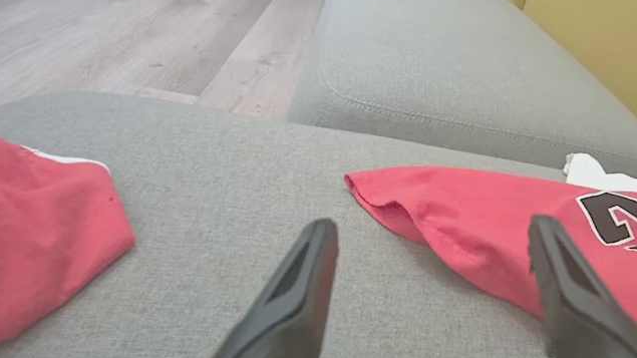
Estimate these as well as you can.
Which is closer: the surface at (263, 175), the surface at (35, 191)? The surface at (35, 191).
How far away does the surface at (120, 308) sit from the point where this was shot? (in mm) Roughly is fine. Approximately 252 mm.
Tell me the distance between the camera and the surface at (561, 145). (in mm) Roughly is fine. Approximately 612 mm.
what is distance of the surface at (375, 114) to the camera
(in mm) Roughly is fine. Approximately 612 mm.
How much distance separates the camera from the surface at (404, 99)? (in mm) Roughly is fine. Approximately 623 mm.
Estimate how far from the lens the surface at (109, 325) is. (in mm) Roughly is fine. Approximately 242 mm.
